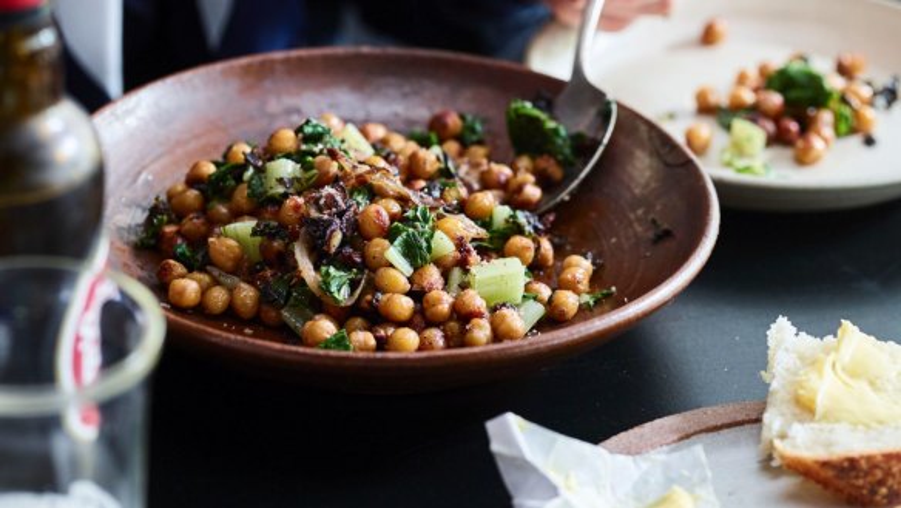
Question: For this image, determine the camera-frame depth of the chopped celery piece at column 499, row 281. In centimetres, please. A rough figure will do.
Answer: 61 centimetres

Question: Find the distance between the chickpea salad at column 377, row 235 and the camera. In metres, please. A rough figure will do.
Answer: 0.60 metres

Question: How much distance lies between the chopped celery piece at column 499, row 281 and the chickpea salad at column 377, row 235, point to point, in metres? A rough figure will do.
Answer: 0.05 metres

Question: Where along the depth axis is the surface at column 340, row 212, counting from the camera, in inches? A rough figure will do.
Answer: 24 inches

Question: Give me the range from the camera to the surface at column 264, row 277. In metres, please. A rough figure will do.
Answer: 0.61 metres

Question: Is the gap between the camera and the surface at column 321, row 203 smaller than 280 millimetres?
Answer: Nope

